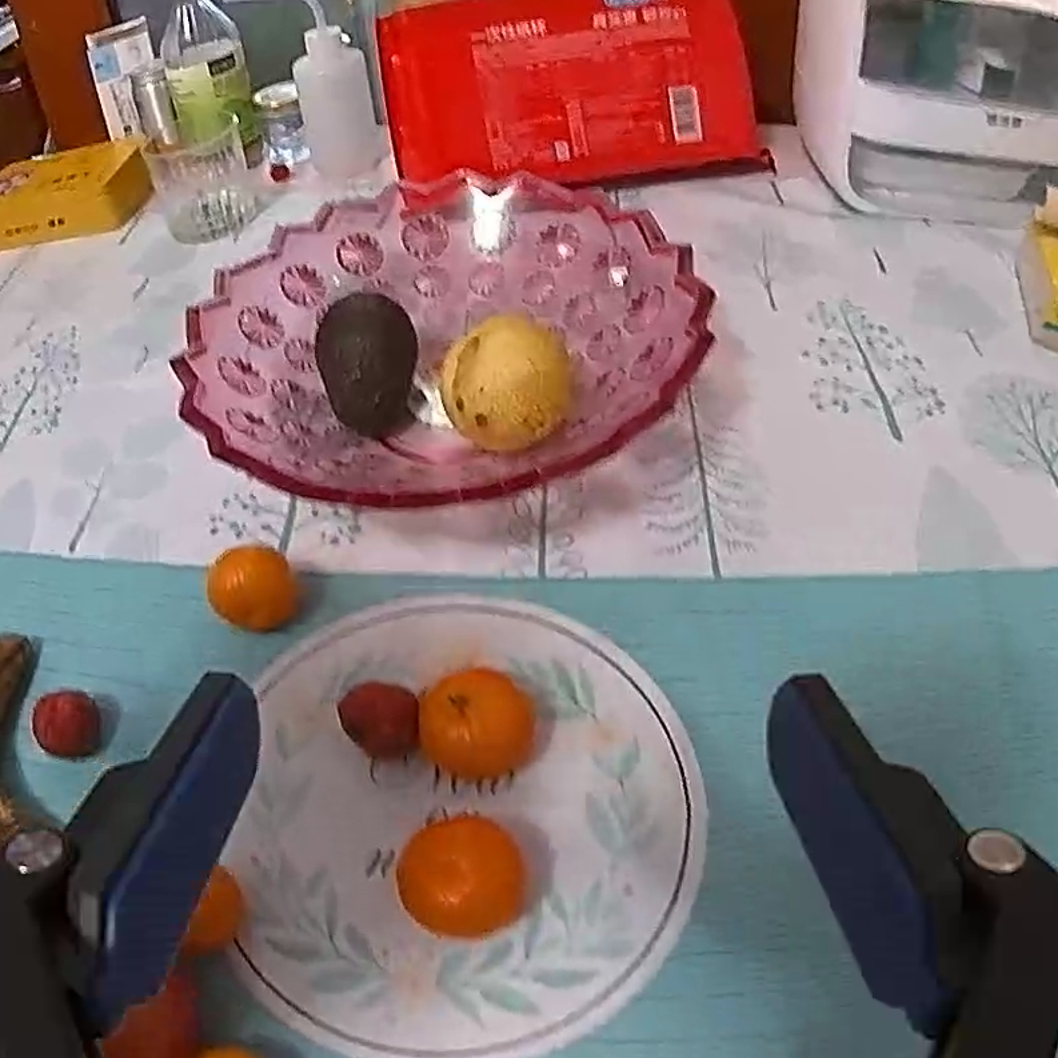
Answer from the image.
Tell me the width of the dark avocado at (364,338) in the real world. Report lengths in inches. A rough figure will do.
2 inches
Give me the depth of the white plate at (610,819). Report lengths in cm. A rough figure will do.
29 centimeters
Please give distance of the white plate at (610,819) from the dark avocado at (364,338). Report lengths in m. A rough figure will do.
0.26 meters
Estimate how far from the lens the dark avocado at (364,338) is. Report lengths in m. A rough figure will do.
0.42 meters
